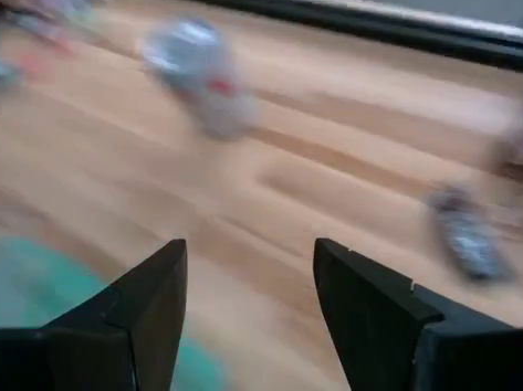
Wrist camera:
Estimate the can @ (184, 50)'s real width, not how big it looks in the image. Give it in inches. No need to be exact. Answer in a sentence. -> The estimated width of the can @ (184, 50) is 2 in.
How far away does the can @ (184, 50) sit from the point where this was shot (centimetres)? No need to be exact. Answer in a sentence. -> The can @ (184, 50) has a depth from the camera of 28 cm.
